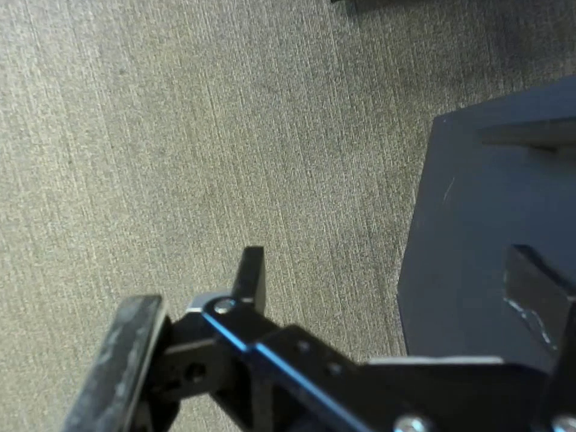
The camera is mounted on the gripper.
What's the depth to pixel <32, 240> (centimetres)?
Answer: about 105 centimetres
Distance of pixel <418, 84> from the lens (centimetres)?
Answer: about 82 centimetres
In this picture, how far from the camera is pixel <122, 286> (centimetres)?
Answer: about 103 centimetres
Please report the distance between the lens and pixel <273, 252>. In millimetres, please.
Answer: about 941 millimetres
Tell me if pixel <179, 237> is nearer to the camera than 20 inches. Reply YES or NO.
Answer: NO
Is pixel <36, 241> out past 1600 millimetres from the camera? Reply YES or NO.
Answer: NO
